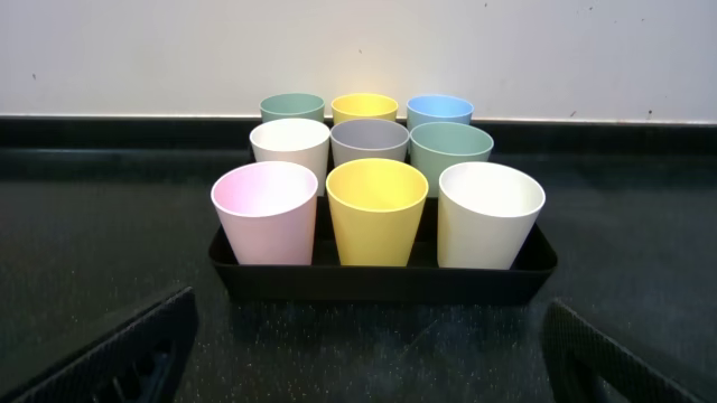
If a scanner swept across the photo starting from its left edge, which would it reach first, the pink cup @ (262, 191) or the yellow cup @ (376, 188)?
the pink cup
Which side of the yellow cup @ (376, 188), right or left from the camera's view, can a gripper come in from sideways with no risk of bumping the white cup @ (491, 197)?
left
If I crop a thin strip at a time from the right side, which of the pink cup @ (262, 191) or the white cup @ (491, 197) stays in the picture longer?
the pink cup
